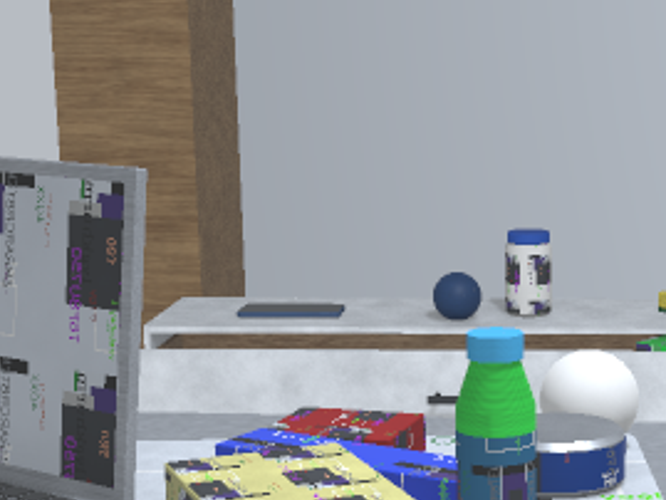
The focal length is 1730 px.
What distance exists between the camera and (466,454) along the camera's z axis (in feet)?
2.930

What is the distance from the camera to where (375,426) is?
3.654 ft

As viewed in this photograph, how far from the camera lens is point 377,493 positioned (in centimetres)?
84.8

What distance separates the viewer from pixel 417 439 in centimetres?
113.1
